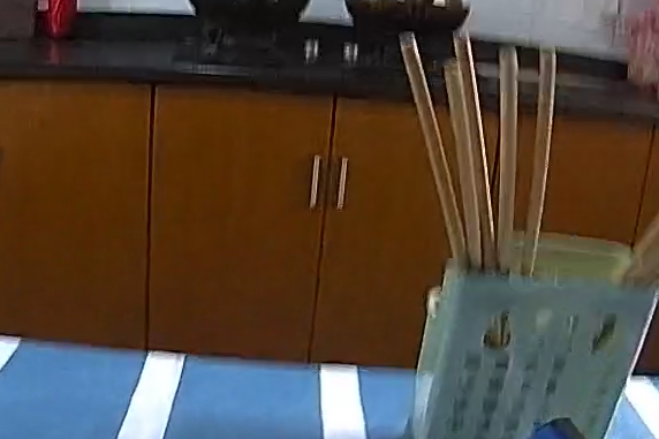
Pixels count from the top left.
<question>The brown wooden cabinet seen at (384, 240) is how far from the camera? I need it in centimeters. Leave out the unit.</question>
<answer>157.8</answer>
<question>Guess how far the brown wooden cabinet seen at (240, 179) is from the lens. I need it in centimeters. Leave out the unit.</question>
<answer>152.8</answer>
